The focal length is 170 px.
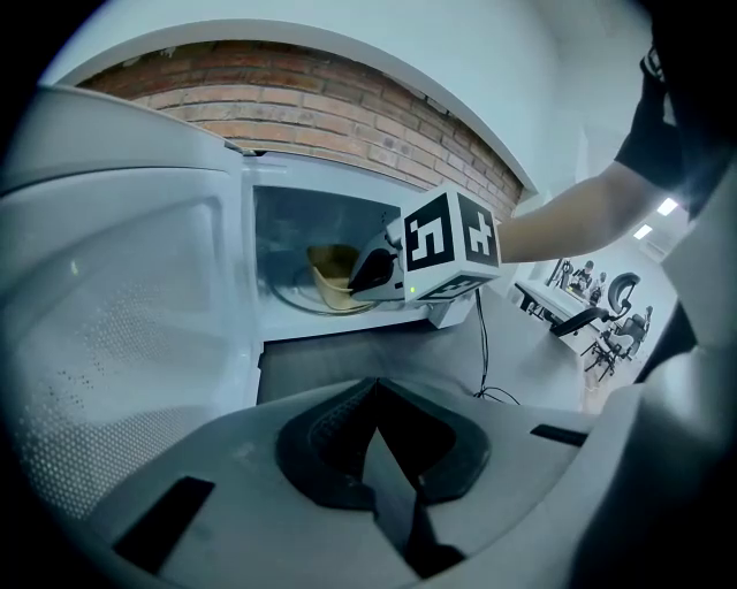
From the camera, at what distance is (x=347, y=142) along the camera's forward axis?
44.2 centimetres

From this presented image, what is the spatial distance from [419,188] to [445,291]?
0.148 m

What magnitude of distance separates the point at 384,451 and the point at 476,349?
290 millimetres

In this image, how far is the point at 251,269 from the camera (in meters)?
0.171

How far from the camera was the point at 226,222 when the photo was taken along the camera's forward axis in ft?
0.339

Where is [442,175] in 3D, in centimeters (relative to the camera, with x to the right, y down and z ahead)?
(31.2, -52.2, 64.1)

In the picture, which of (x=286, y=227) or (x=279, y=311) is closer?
(x=279, y=311)

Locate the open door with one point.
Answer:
[114,311]

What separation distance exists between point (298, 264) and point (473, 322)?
18.79 inches

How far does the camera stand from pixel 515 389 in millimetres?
255

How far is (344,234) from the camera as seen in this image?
0.463 m

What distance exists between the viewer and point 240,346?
153mm

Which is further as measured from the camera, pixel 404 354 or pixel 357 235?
pixel 357 235

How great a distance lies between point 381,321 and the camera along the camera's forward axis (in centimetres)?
31.5

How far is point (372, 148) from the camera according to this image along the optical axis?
0.484m

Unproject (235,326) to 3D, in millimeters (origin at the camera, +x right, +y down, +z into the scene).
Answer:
(-132, 31, 143)

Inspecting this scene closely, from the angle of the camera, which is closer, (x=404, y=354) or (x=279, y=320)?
(x=279, y=320)

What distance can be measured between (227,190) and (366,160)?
0.564 metres
